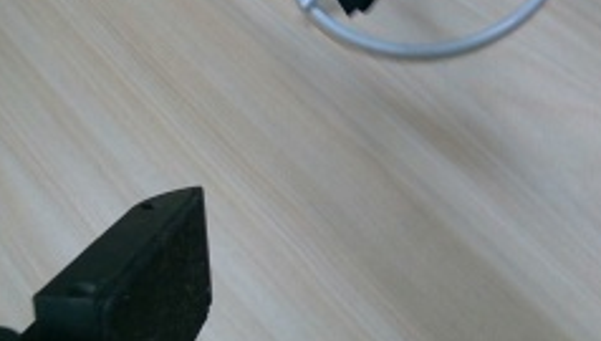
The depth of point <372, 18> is 25.3 centimeters.
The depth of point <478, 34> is 23.4 centimeters.
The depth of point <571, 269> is 19.9 centimeters.
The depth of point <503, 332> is 19.8 centimeters.
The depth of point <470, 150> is 22.3 centimeters.
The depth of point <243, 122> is 25.2 centimeters.
